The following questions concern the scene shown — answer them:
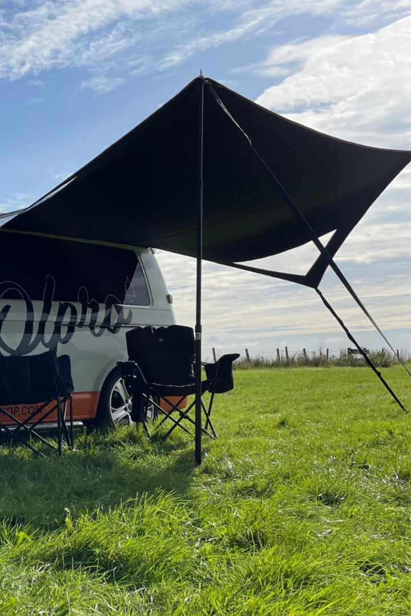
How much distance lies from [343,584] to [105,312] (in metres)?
3.91

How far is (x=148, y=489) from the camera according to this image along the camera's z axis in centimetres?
331

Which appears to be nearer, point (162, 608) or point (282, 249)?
point (162, 608)

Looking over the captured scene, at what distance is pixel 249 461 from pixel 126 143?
2.39 meters

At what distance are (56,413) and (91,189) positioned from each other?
1.98 metres

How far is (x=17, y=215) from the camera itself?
192 inches

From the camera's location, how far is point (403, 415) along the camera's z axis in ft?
20.4

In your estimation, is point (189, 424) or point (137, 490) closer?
point (137, 490)

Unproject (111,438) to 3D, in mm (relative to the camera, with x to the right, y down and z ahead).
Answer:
(-802, 1119, 4965)

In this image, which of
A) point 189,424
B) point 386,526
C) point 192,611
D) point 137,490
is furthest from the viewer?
point 189,424

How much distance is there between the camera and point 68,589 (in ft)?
6.64

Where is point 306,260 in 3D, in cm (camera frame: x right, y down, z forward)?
(110, -52, 629)

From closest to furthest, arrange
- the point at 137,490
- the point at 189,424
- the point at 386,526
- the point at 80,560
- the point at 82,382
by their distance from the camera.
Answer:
1. the point at 80,560
2. the point at 386,526
3. the point at 137,490
4. the point at 82,382
5. the point at 189,424

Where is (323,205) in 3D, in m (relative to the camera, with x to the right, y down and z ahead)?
(1.13, -0.98, 5.55)

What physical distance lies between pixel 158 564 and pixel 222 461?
5.83 feet

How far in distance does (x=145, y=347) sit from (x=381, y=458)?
2209 millimetres

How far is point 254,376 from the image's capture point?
16.1m

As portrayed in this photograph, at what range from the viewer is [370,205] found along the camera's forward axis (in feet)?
18.5

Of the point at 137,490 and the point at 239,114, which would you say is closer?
the point at 137,490

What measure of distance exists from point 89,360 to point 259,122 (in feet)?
8.68

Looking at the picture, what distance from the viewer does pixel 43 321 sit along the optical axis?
16.7 ft

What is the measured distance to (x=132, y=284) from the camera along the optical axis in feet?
19.9

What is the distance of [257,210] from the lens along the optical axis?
543 centimetres
